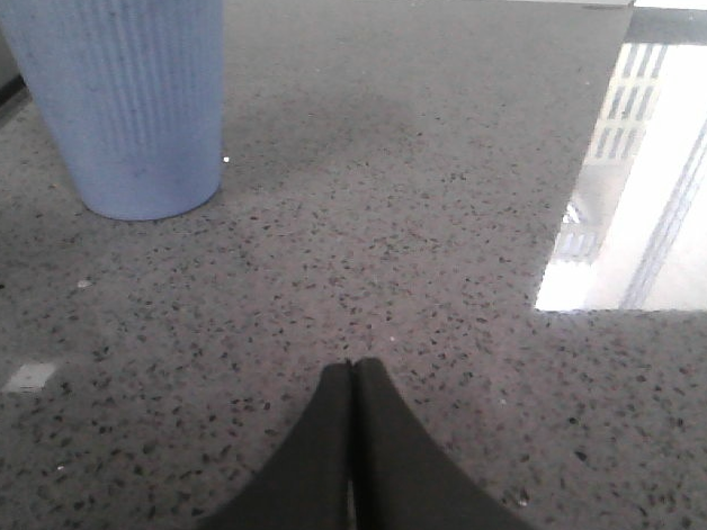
### What's the z-distance of the speckled grey stone worktop at <421, 253> from the camera, in millimetres? Tell me briefly.
About 213 mm.

### What's the z-distance of the point at <315, 97> from the camera, in millimetres? Tell me briefly.
About 328 mm.

### What's the z-distance of the point at <373, 506> from the camera, in millimetres? Tell me briefly.
About 74 mm.

### What's the z-distance of the point at <581, 411> from the camera, in millimetres? Tell me briefly.
About 159 mm.

